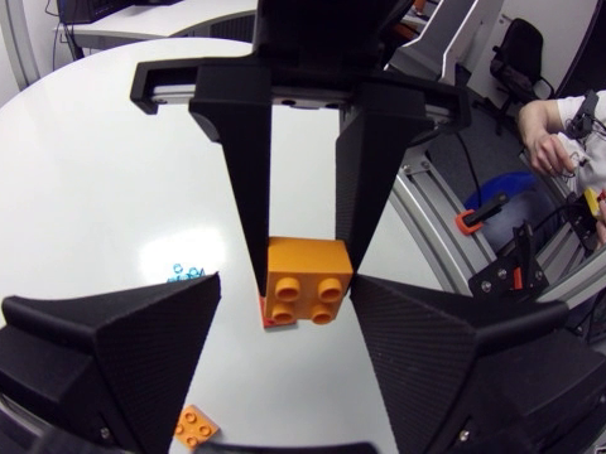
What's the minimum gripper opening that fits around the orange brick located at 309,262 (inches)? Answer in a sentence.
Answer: To fit around the orange brick located at 309,262, the fingers should spread 1.2 in.
